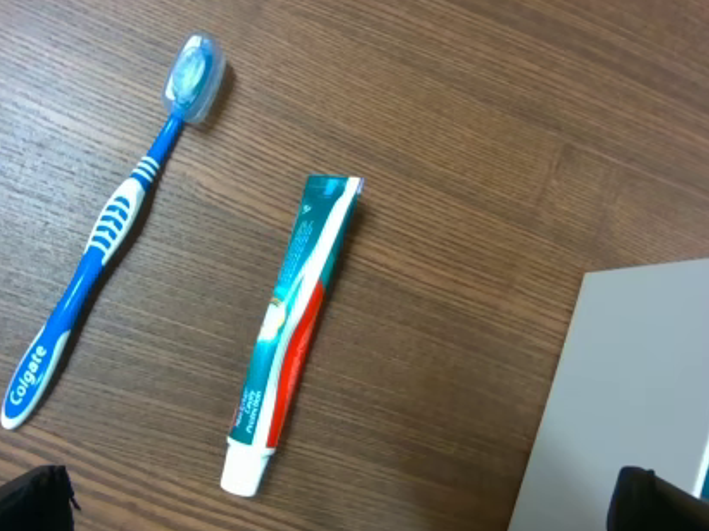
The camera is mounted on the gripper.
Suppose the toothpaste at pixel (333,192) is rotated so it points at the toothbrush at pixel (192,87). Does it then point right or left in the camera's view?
Left.

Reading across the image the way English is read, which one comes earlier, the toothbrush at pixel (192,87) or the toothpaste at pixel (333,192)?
The toothbrush.

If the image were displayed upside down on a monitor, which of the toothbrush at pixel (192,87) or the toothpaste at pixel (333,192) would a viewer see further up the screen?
The toothpaste.

